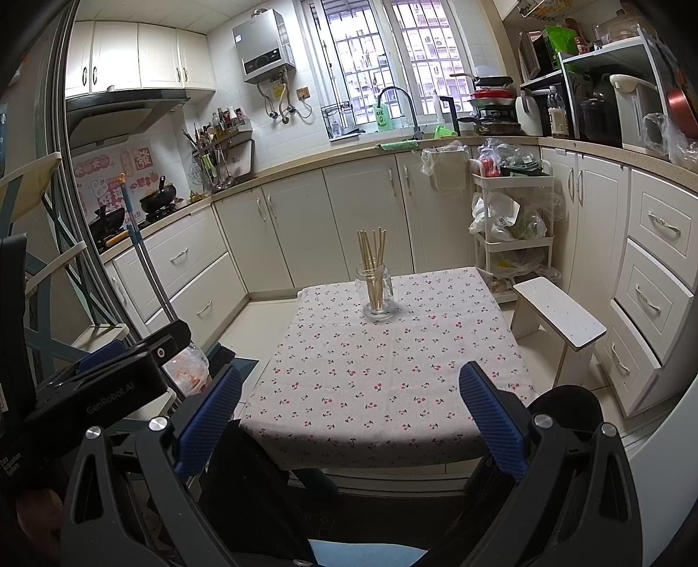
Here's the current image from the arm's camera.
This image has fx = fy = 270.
the white stool near (559, 314) z distance from camera:
26.5 in
the surface at (161, 324) depth:
42.0 in
the surface at (151, 153) camera depth:
55.0 in
the surface at (369, 100) camera range:
60.0 in
